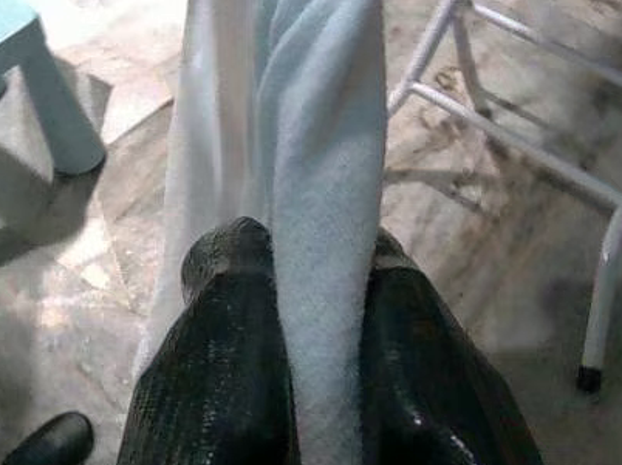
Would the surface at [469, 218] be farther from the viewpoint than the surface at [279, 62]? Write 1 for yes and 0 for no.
1
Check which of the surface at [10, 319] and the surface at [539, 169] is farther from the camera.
The surface at [539, 169].
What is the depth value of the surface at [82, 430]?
0.767 m.
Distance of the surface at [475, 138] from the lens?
1.094 m.
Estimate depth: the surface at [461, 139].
1.090 m.
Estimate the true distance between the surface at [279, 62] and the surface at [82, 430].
0.799 m.
